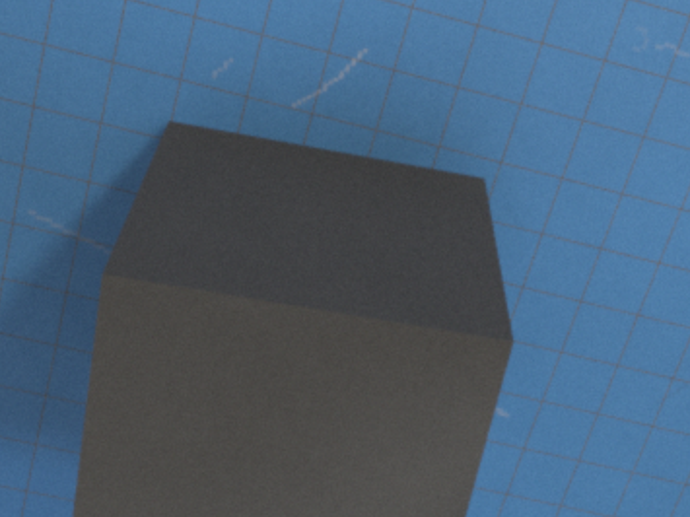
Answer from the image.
[request] From where the camera is, is the block at <286, 385> the more distant one compared to the spot at pixel <640, 457>?
(A) No (B) Yes
[reply] A
[request] I need the depth offset of the spot at pixel <622, 490> relative to the spot at pixel <337, 232>, please.
(A) 1 inch (B) 4 inches (C) 2 inches (D) 3 inches
[reply] C
[request] Is the camera more than 10 inches away from the spot at pixel <605, 267>?
(A) No (B) Yes
[reply] A
[request] Checking: how far is the spot at pixel <640, 457> from the block at <286, 385>?
(A) 5 inches (B) 3 inches
[reply] B
[request] please estimate depth for the spot at pixel <39, 484>
(A) 8 inches (B) 5 inches
[reply] A
